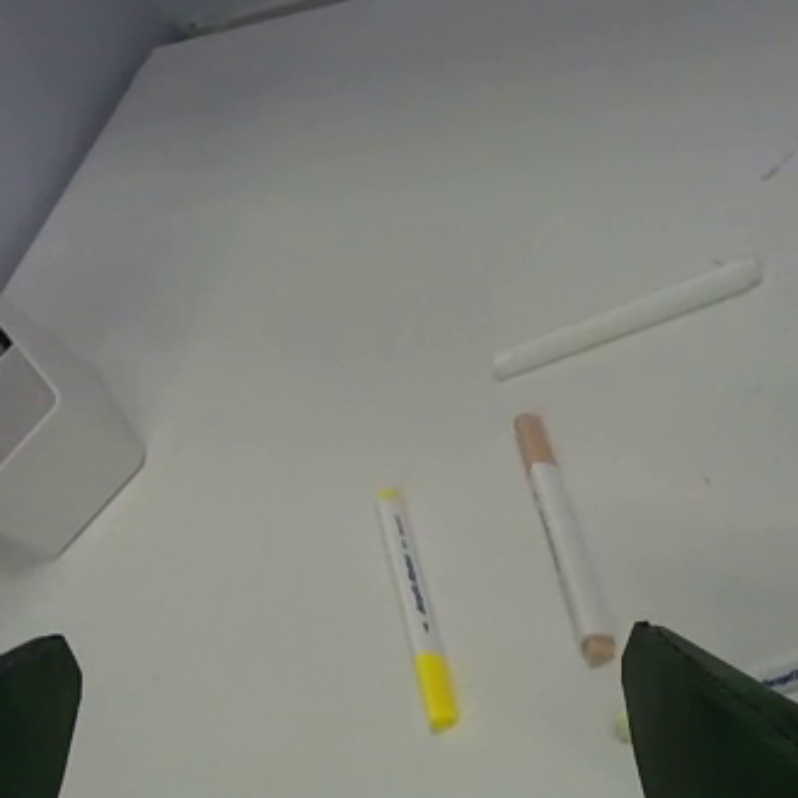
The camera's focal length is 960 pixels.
The white square box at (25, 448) - right of the hand or not? Reply YES or NO. -> NO.
distance from camera to the yellow-ended pen in centimeters? -> 39.0 cm.
In 3D, how far are the fingertips from the plain white stick at (729, 279) in centimeters? -> 31.4 cm.
